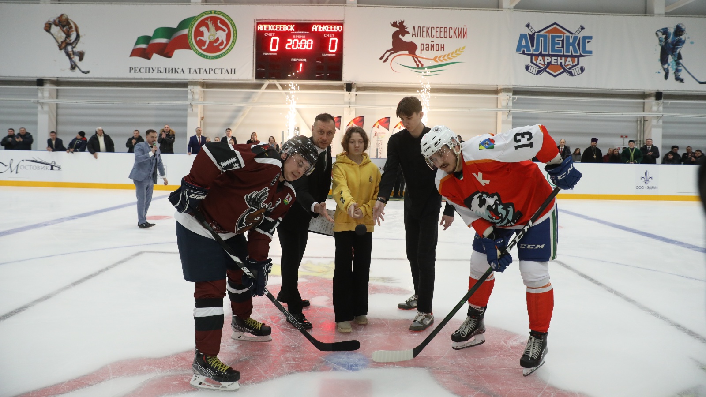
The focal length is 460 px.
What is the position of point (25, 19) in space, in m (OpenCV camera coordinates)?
(-9.33, -5.09, 13.23)

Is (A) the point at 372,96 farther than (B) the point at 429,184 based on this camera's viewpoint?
Yes

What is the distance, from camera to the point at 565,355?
240 centimetres

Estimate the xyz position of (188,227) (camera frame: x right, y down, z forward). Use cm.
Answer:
(-71, 12, 200)

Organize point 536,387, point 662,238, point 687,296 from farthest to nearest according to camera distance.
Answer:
1. point 662,238
2. point 687,296
3. point 536,387

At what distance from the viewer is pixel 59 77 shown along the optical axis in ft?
43.5

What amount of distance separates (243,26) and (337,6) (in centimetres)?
266

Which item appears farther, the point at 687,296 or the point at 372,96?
the point at 372,96

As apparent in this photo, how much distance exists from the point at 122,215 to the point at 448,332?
20.0 ft

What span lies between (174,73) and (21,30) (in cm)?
454

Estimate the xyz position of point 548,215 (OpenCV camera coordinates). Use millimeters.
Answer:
(937, 79, 2225)

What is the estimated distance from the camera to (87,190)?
35.0 feet

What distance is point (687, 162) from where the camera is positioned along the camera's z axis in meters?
12.4

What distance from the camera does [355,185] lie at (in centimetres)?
271

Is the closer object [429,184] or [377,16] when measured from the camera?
[429,184]

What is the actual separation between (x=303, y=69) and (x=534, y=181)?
1086cm

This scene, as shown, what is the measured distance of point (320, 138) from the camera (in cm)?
268

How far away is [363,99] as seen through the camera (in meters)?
14.3

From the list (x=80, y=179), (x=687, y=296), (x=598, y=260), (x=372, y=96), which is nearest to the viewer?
(x=687, y=296)

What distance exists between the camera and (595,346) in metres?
2.53

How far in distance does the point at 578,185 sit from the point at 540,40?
4496 millimetres

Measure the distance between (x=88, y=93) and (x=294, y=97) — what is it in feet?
21.5

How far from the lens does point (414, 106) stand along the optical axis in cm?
271
